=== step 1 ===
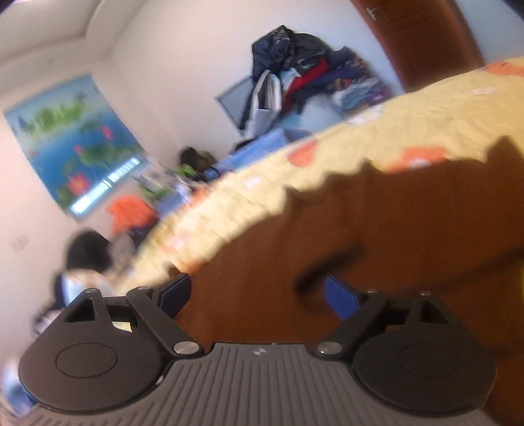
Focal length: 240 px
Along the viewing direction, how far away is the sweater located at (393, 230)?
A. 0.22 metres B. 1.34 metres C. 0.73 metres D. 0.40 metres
A.

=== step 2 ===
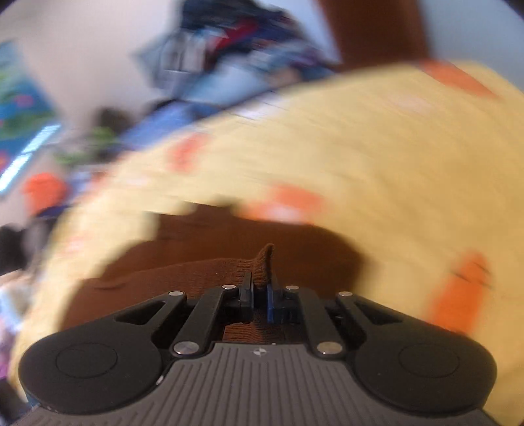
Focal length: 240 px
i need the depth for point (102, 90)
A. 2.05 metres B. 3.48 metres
A.

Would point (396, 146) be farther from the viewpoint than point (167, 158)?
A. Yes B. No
B.

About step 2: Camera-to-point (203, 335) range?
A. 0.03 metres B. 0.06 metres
B.

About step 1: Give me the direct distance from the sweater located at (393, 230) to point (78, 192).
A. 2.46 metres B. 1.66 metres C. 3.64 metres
A.

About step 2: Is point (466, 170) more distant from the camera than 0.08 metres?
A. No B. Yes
B.

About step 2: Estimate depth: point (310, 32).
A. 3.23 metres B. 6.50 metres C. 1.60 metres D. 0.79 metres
C.

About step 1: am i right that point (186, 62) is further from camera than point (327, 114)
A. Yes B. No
A.

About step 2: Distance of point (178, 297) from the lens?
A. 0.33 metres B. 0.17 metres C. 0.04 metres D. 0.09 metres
D.

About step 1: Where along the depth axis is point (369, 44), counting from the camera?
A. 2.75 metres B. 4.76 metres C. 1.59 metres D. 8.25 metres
C.

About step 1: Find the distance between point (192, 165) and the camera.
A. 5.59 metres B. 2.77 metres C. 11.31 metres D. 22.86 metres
B.

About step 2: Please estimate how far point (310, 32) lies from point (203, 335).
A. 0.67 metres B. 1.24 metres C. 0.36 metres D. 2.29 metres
D.

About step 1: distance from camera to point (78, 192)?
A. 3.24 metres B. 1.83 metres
B.

